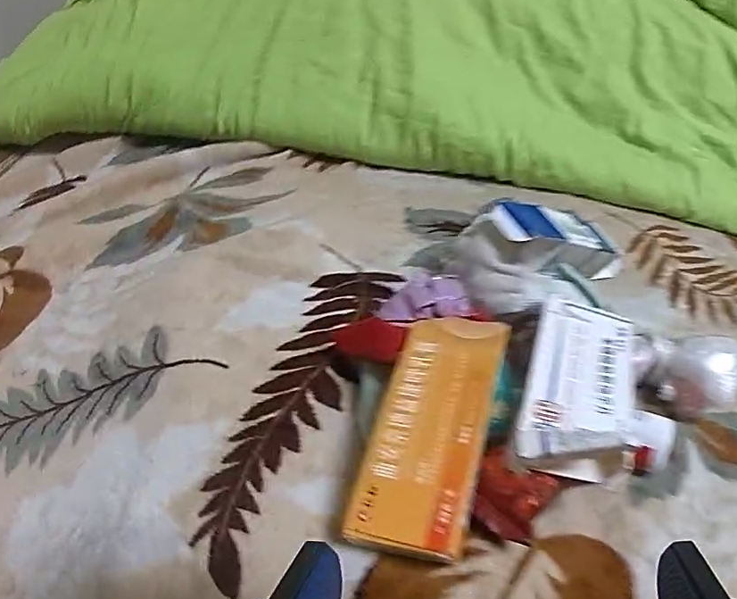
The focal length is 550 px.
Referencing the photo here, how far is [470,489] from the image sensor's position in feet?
0.66

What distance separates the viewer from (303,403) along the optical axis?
279 mm

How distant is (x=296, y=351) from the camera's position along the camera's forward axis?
30.6 centimetres

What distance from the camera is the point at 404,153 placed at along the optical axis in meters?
0.49

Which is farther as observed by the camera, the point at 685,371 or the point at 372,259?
the point at 372,259

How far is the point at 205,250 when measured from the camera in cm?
35.8

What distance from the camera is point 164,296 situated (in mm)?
324

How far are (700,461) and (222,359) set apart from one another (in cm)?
27.5

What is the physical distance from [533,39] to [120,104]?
0.42 meters

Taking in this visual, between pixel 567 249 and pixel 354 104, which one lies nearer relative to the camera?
pixel 567 249

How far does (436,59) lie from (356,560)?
1.468 ft

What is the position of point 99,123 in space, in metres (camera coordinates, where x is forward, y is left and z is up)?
(0.493, 0.280, 0.186)

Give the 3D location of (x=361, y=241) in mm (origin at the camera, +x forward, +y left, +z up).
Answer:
(401, 6, 42)

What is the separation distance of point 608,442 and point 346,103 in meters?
0.39

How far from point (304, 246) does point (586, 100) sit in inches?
13.64

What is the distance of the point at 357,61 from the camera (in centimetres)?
48.9

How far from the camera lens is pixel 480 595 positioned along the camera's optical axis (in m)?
0.20

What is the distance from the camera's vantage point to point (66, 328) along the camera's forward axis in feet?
1.04

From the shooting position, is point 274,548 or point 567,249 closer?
point 274,548

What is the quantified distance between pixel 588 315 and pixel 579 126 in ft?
1.03

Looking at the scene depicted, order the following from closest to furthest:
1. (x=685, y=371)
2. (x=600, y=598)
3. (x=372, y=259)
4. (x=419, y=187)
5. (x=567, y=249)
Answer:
1. (x=600, y=598)
2. (x=685, y=371)
3. (x=567, y=249)
4. (x=372, y=259)
5. (x=419, y=187)

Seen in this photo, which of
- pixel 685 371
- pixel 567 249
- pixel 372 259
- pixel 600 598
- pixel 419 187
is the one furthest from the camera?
pixel 419 187

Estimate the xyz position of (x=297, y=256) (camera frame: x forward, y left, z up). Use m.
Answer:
(0.370, 0.048, 0.030)
